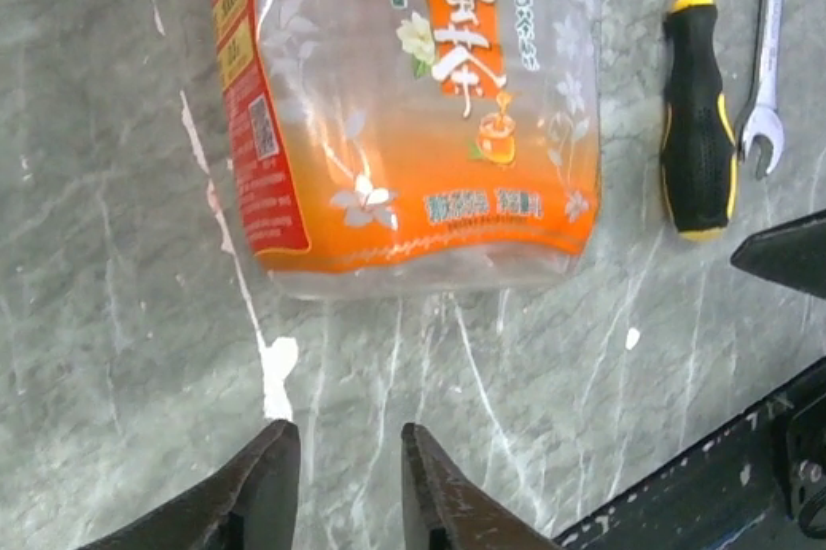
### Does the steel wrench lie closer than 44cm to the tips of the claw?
Yes

